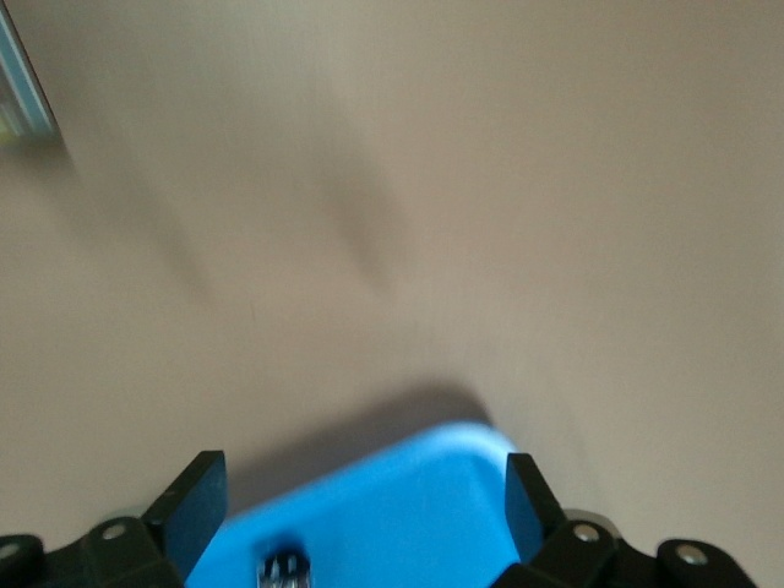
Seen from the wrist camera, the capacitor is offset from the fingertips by 5.4 centimetres to the left.
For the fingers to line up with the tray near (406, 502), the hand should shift 1.6 centimetres to the right.
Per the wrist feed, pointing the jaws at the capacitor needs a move down.
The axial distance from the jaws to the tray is 11.3 centimetres.
